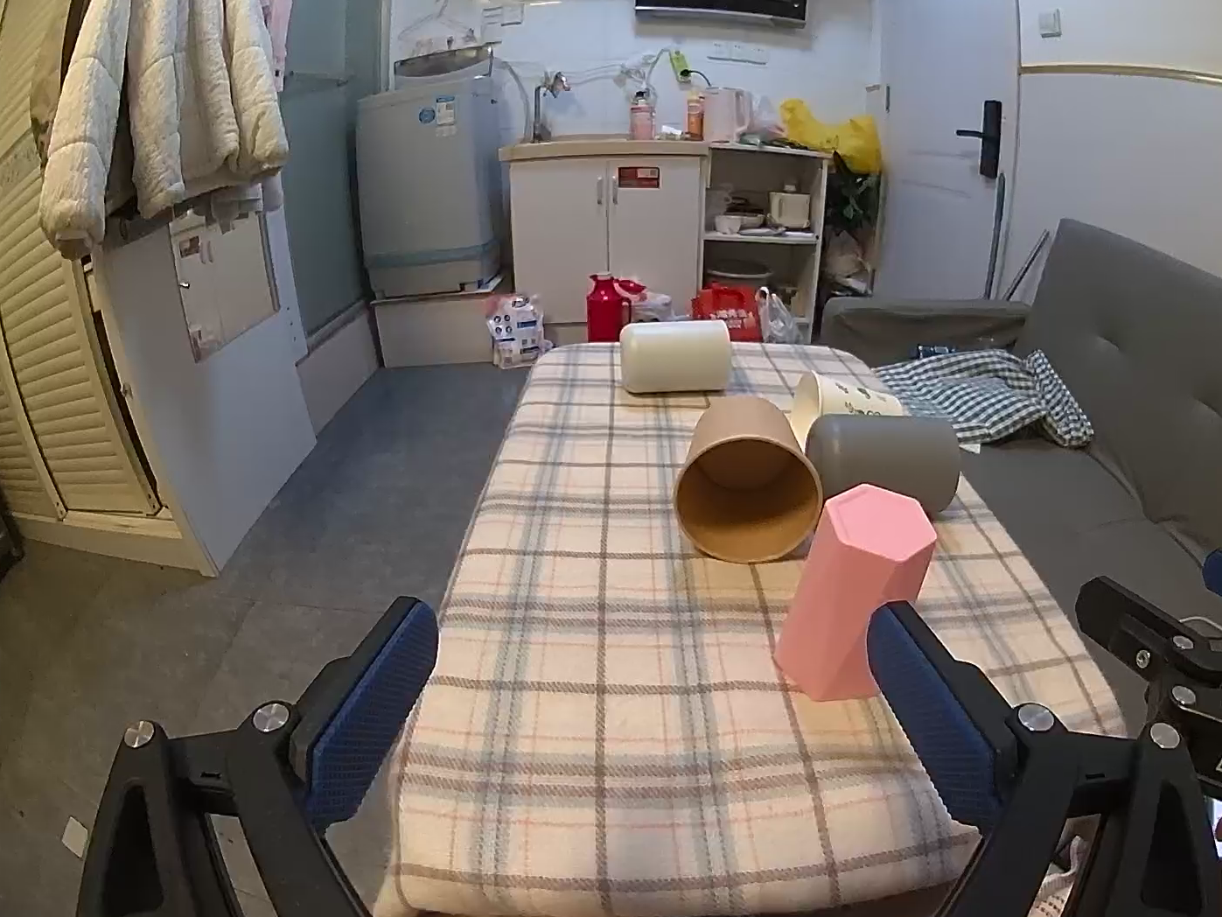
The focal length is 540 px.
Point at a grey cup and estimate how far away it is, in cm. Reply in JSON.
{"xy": [885, 458], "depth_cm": 33.8}
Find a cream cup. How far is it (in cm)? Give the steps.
Location: (675, 357)
Opposite edges: (621, 359), (732, 355)
Size in the image = √((732 - 621)² + (359 - 355)²) = 111 px
True size ≈ 10.6 cm
Distance = focal length · true size / size in the image = 540 · 10.6 / 111 = 51.6 cm
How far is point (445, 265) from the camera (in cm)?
179.2
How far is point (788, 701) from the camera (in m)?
0.243
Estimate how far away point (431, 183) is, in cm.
161.7
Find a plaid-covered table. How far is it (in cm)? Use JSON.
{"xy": [627, 685], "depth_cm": 25.1}
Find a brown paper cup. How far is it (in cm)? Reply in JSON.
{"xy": [745, 479], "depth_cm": 39.1}
